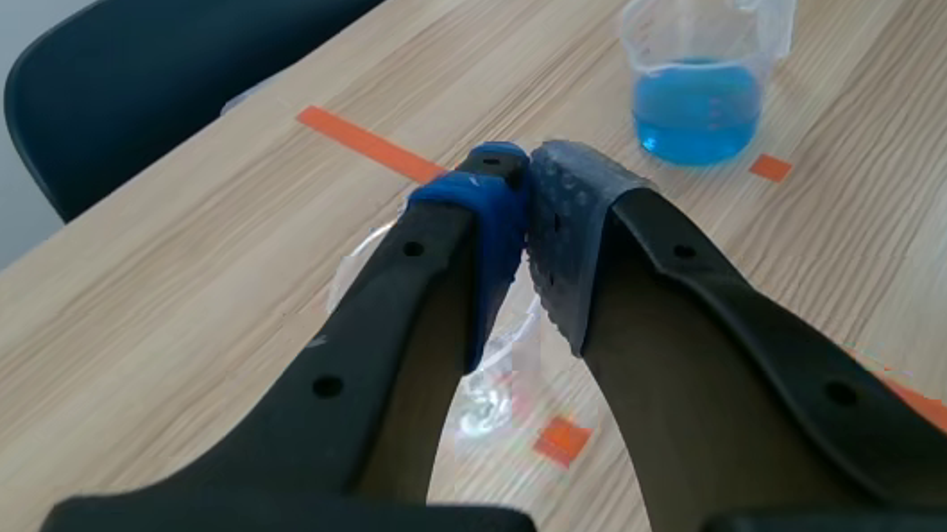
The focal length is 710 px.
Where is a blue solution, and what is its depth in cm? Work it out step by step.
Pixel: (699, 106)
Opposite edges: (634, 111), (759, 111)
Size in pixels = 759 - 634 = 125 px
Actual size: about 7.3 cm
Distance from the camera = focal length * actual size / size in pixels = 710 * 7.3 / 125 = 41.5 cm
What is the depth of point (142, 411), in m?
0.39
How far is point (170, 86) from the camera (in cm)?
64.2
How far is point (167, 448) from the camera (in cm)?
36.9
